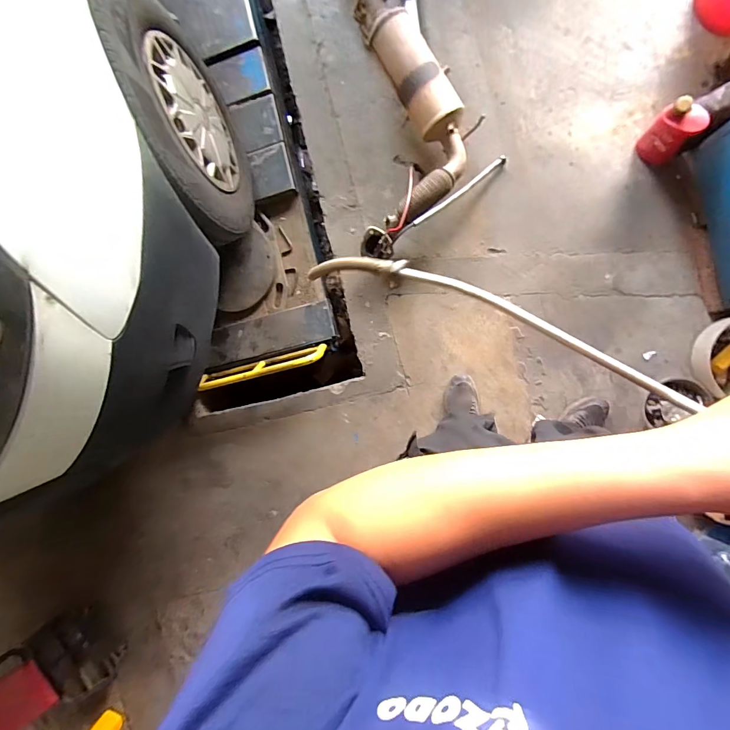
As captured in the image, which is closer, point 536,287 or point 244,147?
point 536,287

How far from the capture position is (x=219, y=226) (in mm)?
1154

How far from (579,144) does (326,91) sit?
0.87 metres

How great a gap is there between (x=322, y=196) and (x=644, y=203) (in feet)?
3.35

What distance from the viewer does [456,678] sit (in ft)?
0.69

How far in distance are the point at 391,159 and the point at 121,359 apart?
3.506 feet

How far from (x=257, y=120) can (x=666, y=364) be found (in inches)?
62.83

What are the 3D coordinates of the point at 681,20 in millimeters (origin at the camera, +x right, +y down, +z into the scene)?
(953, -1036, 1224)

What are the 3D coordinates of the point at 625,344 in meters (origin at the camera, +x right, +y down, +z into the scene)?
(0.815, -0.066, 1.275)

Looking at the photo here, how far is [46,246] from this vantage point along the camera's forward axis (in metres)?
0.67

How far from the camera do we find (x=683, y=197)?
117.3 cm

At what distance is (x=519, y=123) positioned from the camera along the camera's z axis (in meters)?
1.29

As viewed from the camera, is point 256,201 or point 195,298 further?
point 256,201

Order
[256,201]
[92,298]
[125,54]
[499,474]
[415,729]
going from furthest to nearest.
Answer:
1. [256,201]
2. [125,54]
3. [92,298]
4. [499,474]
5. [415,729]

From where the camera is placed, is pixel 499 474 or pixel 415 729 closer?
pixel 415 729

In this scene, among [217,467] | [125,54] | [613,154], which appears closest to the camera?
[125,54]

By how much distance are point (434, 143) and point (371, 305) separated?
0.54 m

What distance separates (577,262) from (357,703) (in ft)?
4.43

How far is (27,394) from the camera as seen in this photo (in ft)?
2.27

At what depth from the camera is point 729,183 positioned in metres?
1.06

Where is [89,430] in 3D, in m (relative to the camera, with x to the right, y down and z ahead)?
(-0.571, 0.136, 0.845)

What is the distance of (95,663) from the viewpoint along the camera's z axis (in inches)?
60.83

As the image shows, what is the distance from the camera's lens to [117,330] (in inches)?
32.09
